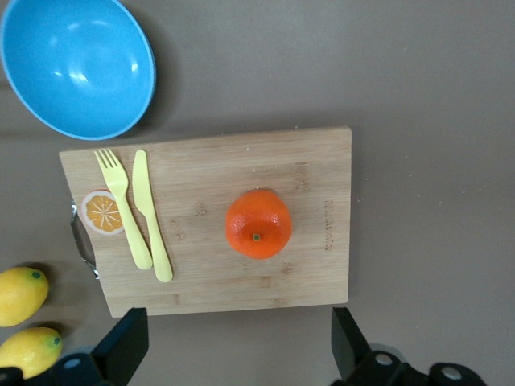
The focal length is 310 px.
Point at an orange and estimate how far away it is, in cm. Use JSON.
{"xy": [258, 220], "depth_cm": 32.1}
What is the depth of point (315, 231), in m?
0.38
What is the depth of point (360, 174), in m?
0.37
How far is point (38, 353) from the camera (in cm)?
41.3
